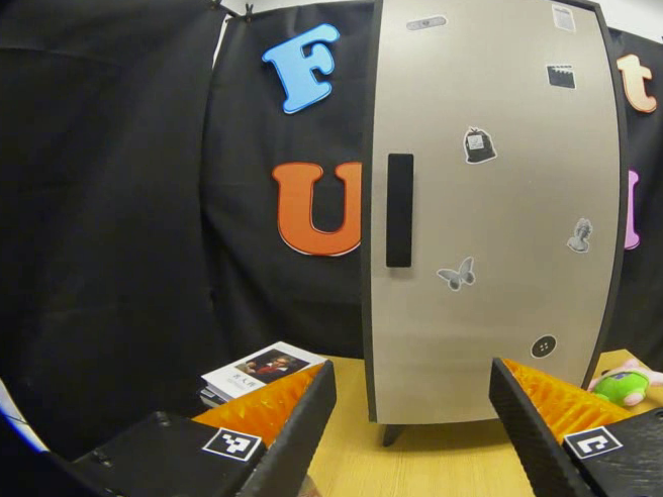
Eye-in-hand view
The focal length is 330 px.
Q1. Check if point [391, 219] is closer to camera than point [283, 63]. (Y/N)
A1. Y.

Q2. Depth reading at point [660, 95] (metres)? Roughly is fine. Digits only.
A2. 0.51

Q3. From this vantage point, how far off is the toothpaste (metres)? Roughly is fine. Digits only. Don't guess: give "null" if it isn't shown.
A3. null

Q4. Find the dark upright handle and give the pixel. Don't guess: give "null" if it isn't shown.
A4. [399, 208]

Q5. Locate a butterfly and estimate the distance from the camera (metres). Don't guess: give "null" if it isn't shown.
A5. [457, 277], 0.37 m

